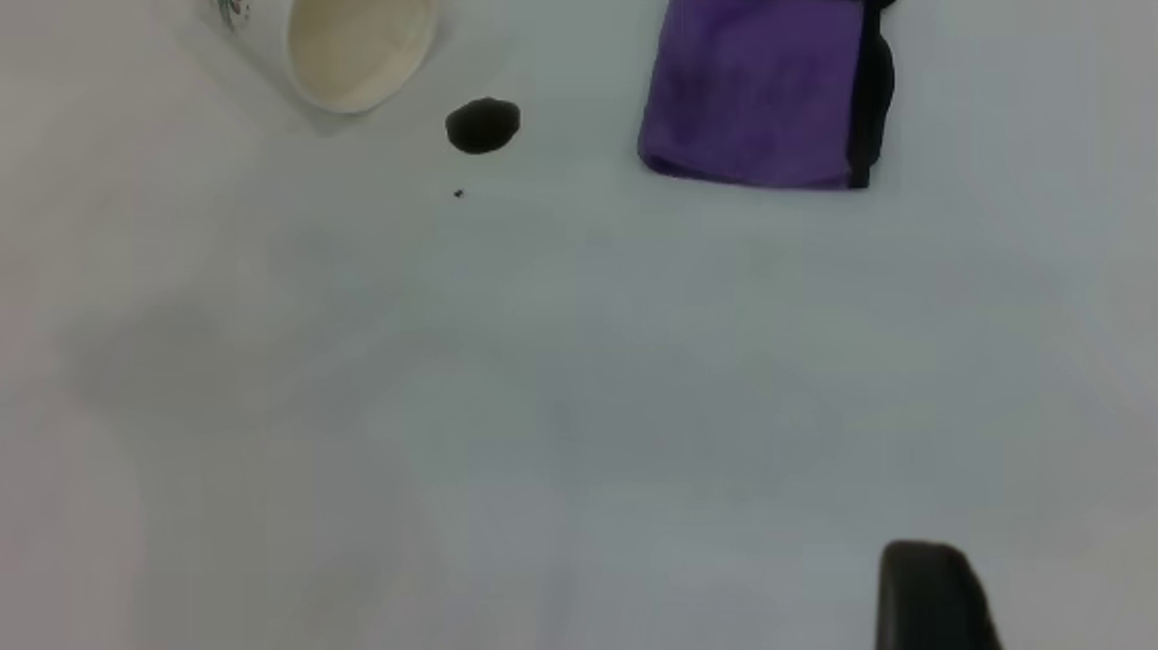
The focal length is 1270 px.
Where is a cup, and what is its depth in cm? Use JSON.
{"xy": [325, 11], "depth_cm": 60.1}
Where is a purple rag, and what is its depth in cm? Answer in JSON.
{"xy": [763, 105], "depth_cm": 59.3}
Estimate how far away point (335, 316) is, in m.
0.558
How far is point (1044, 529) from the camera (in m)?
0.483
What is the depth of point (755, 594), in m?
0.478
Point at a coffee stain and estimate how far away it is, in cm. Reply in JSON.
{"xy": [483, 124], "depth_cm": 61.0}
